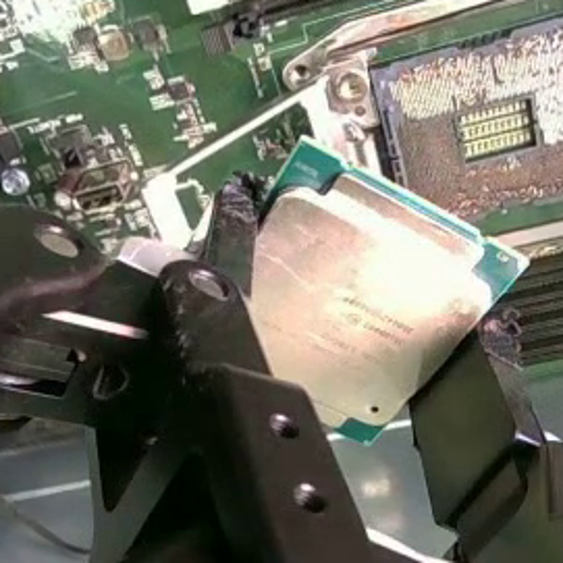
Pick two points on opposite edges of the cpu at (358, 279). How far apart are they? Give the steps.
Actual span ≈ 4.5 cm
Edge pixels: (260, 190), (446, 359)
Span in pixels = √((446 − 260)² + (359 − 190)²) = 251 px
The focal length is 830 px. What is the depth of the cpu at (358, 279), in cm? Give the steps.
Depth = focal length × actual span / span in pixels = 830 × 4.5 / 251 = 14.9 cm
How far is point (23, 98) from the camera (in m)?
0.222
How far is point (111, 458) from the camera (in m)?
0.114
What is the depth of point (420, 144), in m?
0.223
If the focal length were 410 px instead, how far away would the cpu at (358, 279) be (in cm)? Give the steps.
Depth = focal length × actual span / span in pixels = 410 × 4.5 / 251 = 7.4 cm
